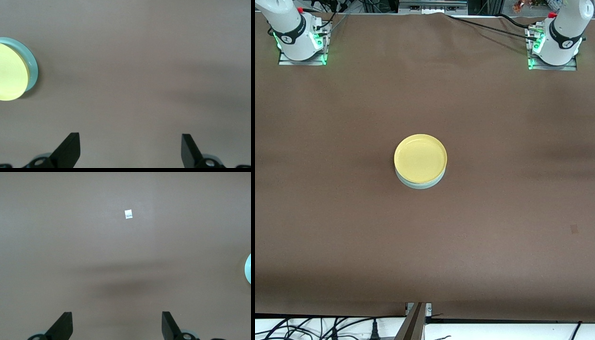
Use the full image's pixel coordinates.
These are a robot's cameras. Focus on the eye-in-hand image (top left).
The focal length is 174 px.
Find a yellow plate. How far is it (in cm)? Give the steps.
Pixel: (9, 72)
Opposite edges: (14, 50), (14, 98)
Size in pixels = 98 - 50 = 48 px
Physical size: about 14.6 cm
Distance from the camera = focal length * physical size / size in pixels = 174 * 14.6 / 48 = 52.9 cm
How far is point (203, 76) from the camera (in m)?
0.524
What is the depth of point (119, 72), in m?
0.536
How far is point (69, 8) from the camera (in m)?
0.492
